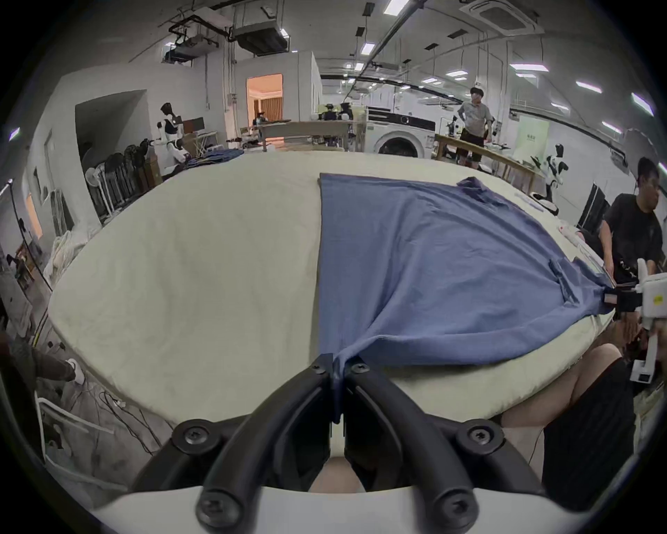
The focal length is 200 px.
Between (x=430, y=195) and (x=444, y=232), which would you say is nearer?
(x=444, y=232)

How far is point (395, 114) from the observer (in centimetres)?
116.9

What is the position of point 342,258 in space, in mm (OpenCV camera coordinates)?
(10, -12, 242)

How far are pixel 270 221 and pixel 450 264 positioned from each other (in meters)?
0.28

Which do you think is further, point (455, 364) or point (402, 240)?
point (402, 240)

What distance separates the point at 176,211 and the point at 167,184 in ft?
1.31

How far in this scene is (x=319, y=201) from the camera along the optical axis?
37.5 cm

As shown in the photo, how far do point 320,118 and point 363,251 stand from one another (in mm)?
2902

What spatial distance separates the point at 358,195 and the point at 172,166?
383.3 cm

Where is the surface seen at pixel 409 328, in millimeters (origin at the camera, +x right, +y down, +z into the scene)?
(69, 56, 169)

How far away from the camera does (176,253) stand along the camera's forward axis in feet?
0.80

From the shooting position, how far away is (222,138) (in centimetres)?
429.5

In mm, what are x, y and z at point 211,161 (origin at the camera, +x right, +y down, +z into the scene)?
(-575, -500, 727)

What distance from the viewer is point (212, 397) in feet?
0.37

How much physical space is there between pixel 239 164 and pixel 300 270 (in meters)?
0.70

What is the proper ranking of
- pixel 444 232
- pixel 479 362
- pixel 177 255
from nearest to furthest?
pixel 479 362
pixel 177 255
pixel 444 232

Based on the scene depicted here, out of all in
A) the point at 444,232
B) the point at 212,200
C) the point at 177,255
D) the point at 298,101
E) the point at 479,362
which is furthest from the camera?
the point at 298,101

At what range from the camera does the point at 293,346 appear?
0.516 feet

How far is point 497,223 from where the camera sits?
1.129 ft

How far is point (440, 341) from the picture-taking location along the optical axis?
0.484 ft

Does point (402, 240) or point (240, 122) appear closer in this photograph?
point (402, 240)

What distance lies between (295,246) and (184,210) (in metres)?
0.33

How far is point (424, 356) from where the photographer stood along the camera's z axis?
145mm
